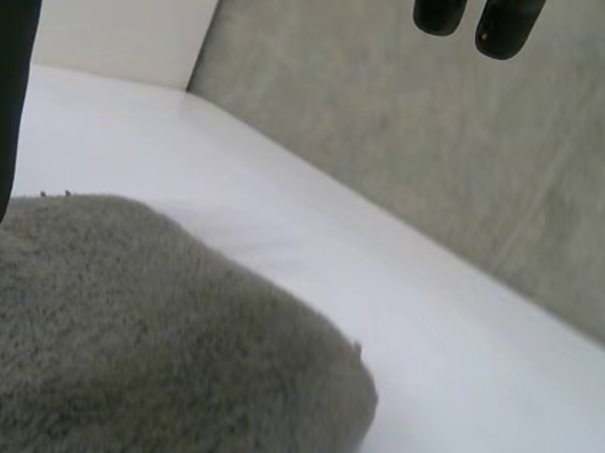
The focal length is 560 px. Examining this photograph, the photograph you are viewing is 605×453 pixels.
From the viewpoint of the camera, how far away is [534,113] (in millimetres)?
636

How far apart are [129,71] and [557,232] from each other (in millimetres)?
620

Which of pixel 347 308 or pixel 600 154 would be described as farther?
pixel 600 154

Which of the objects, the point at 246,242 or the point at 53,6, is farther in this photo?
the point at 53,6

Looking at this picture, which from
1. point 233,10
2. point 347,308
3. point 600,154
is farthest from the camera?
point 233,10

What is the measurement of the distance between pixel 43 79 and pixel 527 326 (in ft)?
2.00

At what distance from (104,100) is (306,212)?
0.30 metres

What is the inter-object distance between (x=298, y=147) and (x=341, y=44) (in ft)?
0.52

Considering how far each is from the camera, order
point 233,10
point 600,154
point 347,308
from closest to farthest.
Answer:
point 347,308 < point 600,154 < point 233,10

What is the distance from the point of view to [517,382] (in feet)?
1.45

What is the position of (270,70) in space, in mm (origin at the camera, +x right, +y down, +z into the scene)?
(-49, -239, 843)

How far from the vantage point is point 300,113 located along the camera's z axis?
32.12 inches

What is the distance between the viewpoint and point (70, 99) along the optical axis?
62.9cm

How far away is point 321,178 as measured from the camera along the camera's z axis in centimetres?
76.3

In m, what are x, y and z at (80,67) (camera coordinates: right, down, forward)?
(-0.312, -0.224, 0.758)

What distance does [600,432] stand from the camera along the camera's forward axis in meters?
0.43

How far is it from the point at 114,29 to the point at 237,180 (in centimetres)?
34.1

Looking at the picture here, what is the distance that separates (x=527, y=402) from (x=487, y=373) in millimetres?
32

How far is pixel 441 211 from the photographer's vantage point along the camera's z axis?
2.312 ft

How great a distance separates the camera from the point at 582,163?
61.3cm

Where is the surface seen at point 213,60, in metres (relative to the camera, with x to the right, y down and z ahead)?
(-0.148, -0.276, 0.910)

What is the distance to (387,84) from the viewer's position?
0.73 meters

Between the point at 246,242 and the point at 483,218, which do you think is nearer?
the point at 246,242
